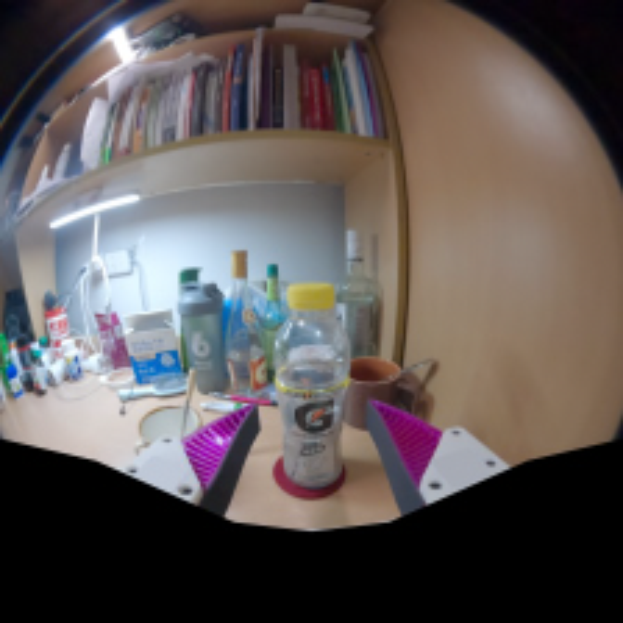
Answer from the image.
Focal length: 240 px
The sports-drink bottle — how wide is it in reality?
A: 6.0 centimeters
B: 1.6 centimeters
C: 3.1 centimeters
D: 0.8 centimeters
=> A
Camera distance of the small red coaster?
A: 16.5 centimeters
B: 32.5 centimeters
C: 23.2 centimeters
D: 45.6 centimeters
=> C
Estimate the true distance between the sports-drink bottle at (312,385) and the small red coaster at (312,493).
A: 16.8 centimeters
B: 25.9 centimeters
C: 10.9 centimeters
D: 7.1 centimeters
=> A
